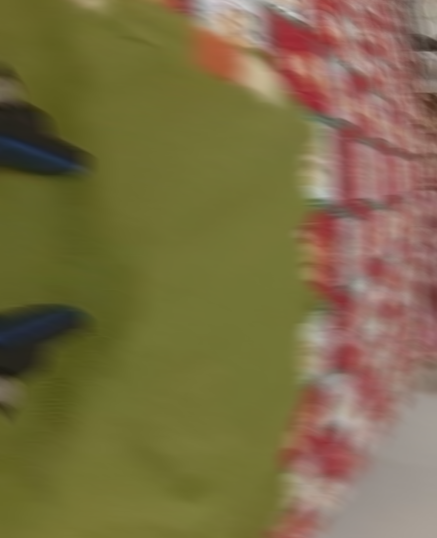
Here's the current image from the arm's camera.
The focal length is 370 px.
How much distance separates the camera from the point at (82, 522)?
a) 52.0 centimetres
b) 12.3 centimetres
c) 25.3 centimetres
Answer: b
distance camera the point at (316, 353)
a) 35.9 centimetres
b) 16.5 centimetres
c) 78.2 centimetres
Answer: a
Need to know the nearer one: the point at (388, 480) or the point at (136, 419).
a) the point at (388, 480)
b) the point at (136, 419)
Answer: b
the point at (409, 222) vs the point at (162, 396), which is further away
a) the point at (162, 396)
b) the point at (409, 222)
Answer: b
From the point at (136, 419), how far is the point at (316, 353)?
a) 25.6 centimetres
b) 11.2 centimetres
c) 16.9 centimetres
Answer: a
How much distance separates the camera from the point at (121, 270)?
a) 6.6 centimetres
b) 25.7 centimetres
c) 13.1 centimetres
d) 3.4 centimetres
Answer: c
